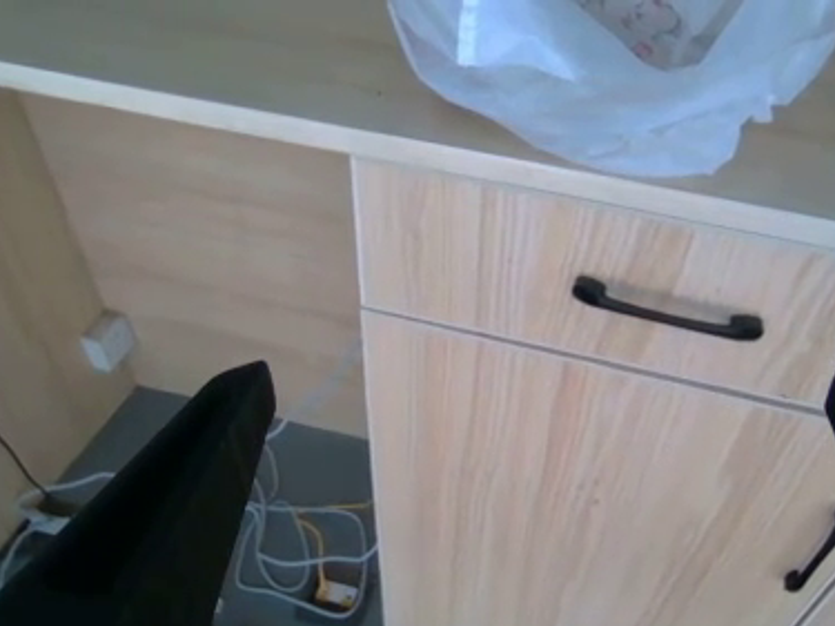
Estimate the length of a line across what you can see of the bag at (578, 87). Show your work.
True size ≈ 23.3 cm
Endpoints: (430, 87), (802, 87)
Size in the image = 802 - 430 = 372 px
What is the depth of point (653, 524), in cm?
68.2
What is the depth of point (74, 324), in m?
1.299
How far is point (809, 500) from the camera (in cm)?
61.0
